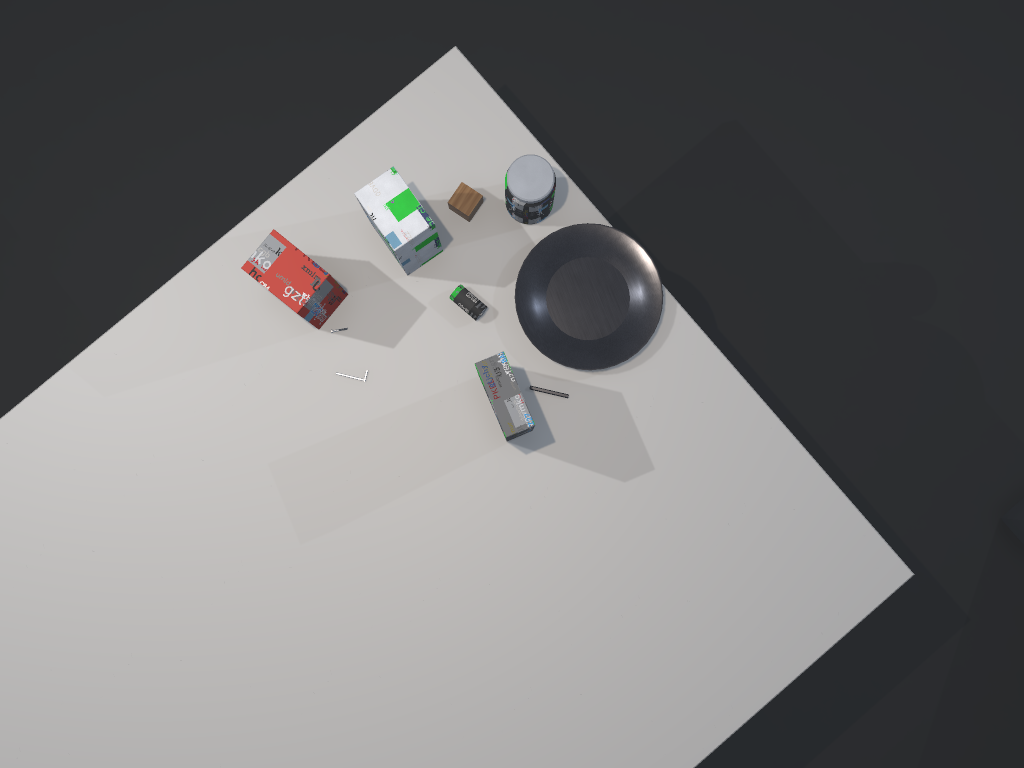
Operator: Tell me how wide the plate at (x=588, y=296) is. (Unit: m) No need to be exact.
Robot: 0.2
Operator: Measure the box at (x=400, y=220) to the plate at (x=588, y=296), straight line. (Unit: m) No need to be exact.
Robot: 0.3
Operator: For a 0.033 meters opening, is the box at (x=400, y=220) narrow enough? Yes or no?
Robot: no
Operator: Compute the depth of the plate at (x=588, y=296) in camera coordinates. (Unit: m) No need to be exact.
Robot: 1.5
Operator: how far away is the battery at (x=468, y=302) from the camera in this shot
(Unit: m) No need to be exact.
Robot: 1.5
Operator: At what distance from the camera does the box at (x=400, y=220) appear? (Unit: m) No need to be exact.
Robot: 1.4
